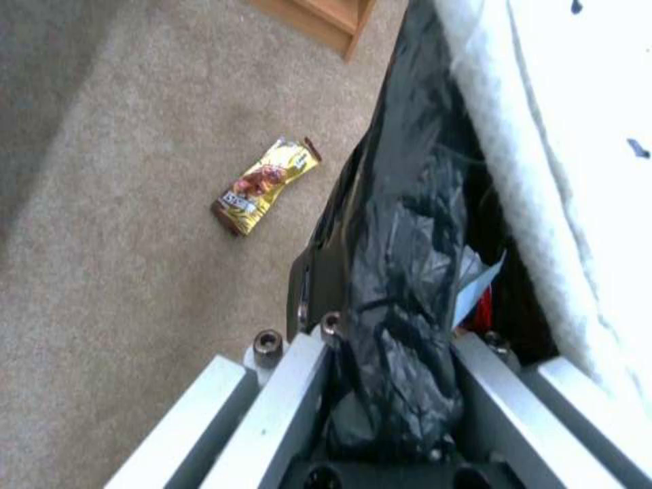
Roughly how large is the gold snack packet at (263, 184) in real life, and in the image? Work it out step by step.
Physical size: about 19.4 cm
Endpoints: (224, 224), (308, 140)
Size in the image = sqrt((308 - 224)^2 + (224 - 140)^2) = 119 px
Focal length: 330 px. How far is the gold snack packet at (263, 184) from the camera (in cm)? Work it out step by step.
Depth = focal length * physical size / size in the image = 330 * 19.4 / 119 = 53.8 cm
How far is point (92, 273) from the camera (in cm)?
45.3
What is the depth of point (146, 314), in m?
0.465
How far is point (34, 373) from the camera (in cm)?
40.1
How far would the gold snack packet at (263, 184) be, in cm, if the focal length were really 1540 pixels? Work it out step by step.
Depth = focal length * physical size / size in the image = 1540 * 19.4 / 119 = 251.1 cm
